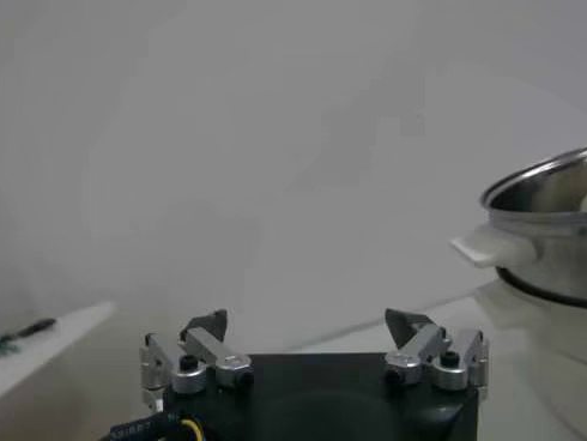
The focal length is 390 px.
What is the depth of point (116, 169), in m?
0.702
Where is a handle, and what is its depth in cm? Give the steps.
Position in the image: (489, 247)
Endpoints: (453, 246), (533, 246)
Span in the image = 533 - 453 = 80 px
Actual span ≈ 7.2 cm
Distance = focal length × actual span / span in the image = 390 × 7.2 / 80 = 35.1 cm
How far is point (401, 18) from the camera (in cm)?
62.0
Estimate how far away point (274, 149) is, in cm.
67.4
